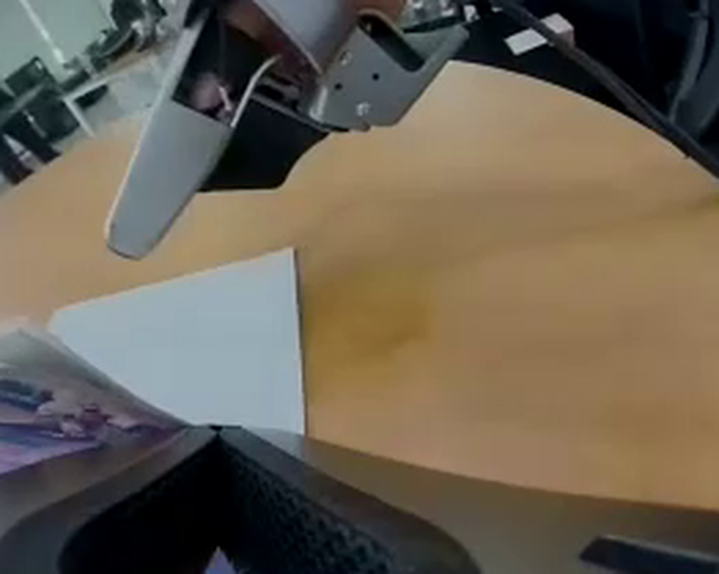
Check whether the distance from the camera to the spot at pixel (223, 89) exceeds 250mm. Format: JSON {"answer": false}
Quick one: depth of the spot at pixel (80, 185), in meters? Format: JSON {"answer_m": 0.425}
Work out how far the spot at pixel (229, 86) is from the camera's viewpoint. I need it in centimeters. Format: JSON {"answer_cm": 14.2}
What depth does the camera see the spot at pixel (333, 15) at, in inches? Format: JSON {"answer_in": 5.6}
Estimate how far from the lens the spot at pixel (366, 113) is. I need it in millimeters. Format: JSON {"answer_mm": 181}
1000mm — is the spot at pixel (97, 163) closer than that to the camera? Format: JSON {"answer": true}
